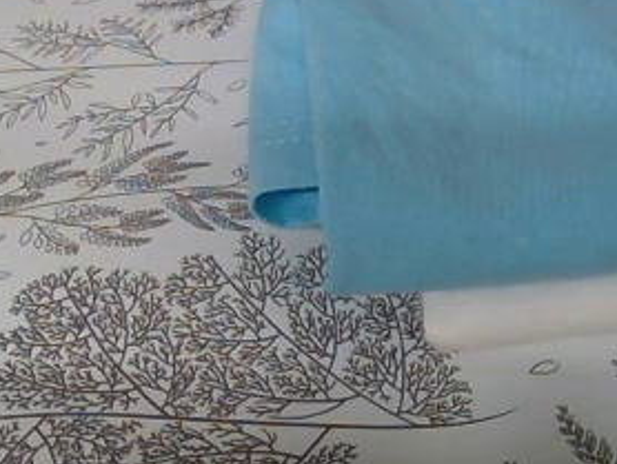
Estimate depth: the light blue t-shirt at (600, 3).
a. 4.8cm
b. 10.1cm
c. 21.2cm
c. 21.2cm
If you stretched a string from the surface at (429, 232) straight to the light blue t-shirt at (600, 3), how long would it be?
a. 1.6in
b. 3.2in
b. 3.2in
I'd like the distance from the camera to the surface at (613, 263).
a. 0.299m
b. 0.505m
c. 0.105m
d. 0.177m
d. 0.177m
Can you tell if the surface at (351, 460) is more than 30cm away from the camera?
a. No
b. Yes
a. No
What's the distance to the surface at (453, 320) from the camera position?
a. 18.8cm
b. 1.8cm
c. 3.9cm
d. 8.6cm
a. 18.8cm
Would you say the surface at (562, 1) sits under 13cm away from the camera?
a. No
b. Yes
a. No
